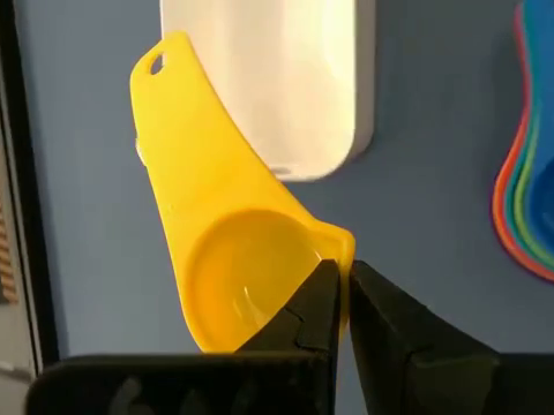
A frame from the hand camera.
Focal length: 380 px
Between the yellow measuring cup at pixel x=231, y=243 and point x=13, y=70, the one that comes first in depth is the yellow measuring cup at pixel x=231, y=243.
For point x=269, y=142 versus point x=417, y=78, the deeper object is point x=269, y=142.
Out of point x=117, y=208 and point x=279, y=98, closest to the camera is point x=279, y=98.
Of the two, point x=518, y=24 and point x=448, y=248, the farther is point x=448, y=248.
